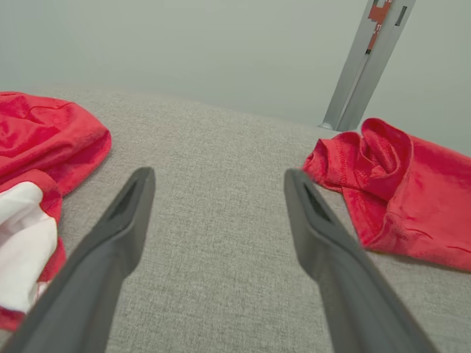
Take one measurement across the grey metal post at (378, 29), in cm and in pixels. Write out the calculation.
Physical size ≈ 8.1 cm
Opposite edges: (359, 22), (399, 37)
Apparent size = sqrt((399 - 359)^2 + (37 - 22)^2) = 43 px
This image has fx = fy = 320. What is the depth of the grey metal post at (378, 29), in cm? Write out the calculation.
Distance = focal length * physical size / apparent size = 320 * 8.1 / 43 = 60.3 cm
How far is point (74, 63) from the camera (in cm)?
73.5
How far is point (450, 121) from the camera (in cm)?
67.3
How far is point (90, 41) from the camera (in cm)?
70.0
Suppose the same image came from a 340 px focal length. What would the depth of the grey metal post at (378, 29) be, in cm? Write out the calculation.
Distance = focal length * physical size / apparent size = 340 * 8.1 / 43 = 64.0 cm
